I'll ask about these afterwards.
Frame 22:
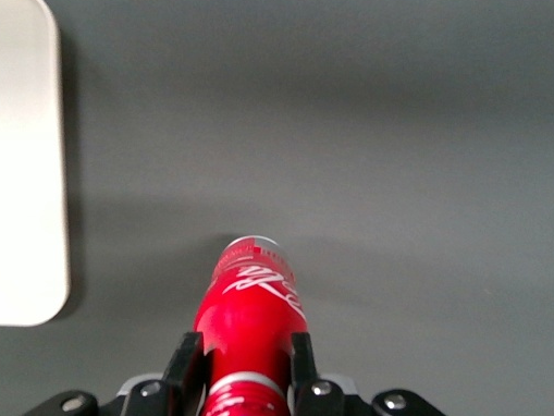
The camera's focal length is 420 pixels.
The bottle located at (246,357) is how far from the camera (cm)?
It's about 13.4 cm away.
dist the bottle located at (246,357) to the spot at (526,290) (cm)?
~28.1 cm
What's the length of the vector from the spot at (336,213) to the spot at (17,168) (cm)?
Close to 23.3 cm.
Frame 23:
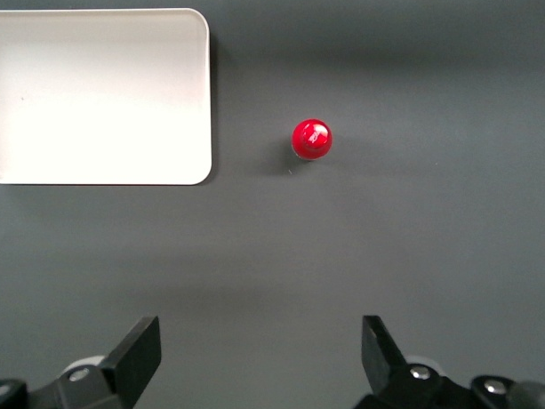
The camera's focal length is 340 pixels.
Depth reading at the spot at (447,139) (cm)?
That's 52.6 cm.
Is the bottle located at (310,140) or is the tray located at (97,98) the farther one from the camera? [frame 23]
The tray is the farther one.
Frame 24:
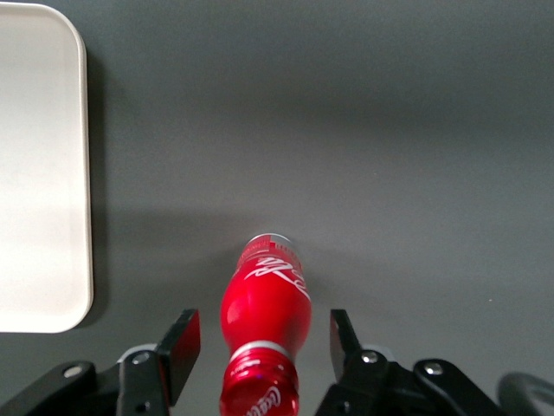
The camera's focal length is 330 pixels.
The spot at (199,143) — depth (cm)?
The spot at (199,143) sits about 28.0 cm away.
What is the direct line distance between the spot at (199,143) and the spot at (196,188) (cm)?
About 3.8 cm, straight-line.
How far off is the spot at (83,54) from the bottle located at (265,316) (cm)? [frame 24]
Straight line: 26.0 cm.
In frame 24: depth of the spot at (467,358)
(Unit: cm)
Approximately 30.5 cm.
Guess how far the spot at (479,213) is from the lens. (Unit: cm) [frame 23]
53.6 cm, roughly.
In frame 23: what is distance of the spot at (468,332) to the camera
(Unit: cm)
Roughly 55.4 cm.
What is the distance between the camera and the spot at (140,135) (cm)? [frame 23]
Its depth is about 53.9 cm.
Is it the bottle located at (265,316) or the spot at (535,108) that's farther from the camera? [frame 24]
The spot at (535,108), by depth.
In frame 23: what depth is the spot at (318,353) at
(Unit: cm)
Approximately 56.6 cm.
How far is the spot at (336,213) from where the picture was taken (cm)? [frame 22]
It's roughly 31.3 cm from the lens.
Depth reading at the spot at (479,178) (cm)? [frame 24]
Approximately 29.0 cm.
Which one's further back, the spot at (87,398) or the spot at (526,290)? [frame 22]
Probably the spot at (526,290).
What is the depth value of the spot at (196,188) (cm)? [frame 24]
Its depth is about 28.3 cm.
